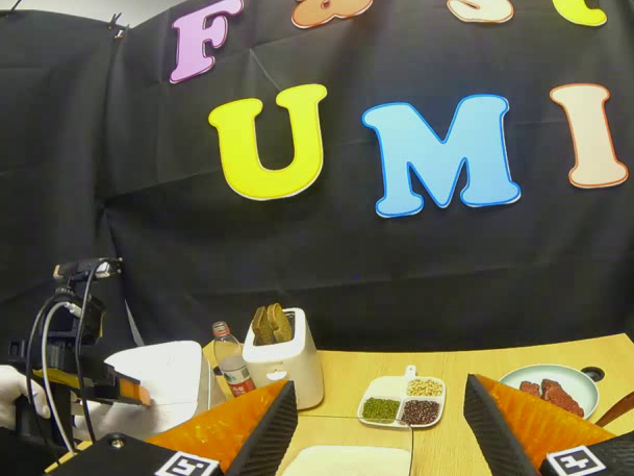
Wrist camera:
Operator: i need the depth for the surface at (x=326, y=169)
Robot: 80.0 cm
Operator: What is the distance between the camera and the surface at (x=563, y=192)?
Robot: 62.7 cm
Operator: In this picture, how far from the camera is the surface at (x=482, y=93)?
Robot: 65.3 cm
